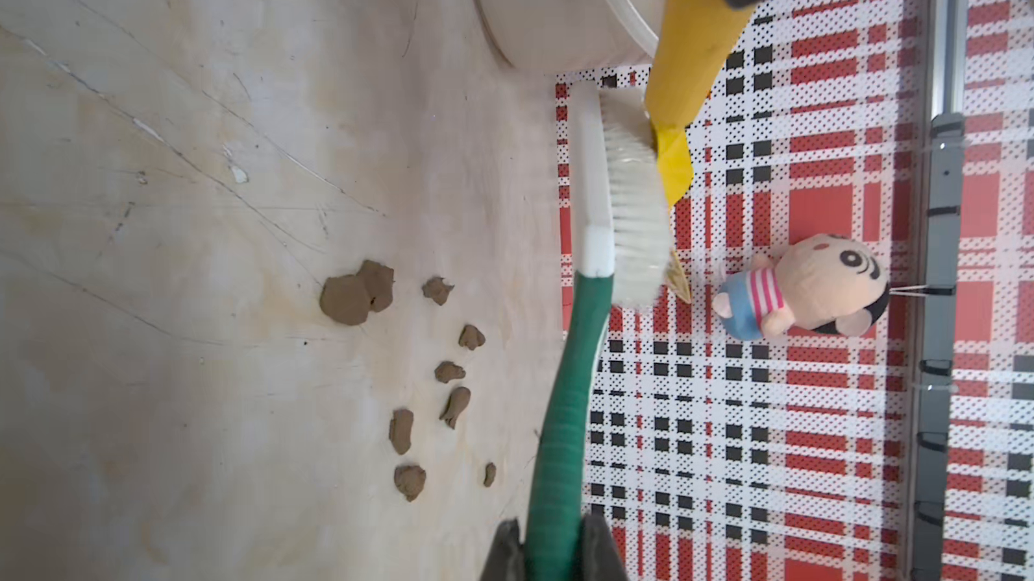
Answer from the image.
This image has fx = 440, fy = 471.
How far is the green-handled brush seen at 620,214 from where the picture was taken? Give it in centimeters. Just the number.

12.6

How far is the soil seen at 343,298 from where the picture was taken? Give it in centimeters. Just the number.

22.7

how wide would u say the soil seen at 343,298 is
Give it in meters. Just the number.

0.025

